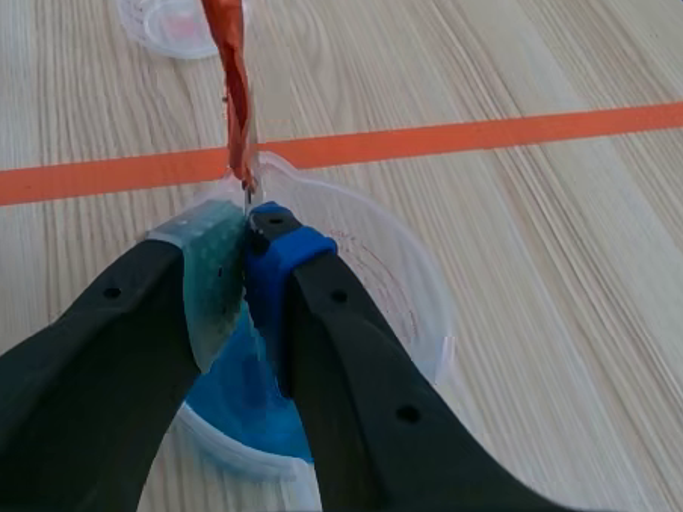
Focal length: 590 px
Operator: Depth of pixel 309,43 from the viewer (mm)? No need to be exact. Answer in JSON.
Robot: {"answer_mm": 350}
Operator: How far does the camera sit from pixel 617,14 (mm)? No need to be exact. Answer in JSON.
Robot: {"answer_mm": 430}
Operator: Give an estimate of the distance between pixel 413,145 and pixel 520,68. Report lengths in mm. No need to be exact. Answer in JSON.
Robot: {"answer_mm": 108}
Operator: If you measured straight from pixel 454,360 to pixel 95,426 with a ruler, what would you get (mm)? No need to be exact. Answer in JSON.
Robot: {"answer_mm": 218}
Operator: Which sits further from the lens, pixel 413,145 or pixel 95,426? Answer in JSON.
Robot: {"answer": "pixel 413,145"}
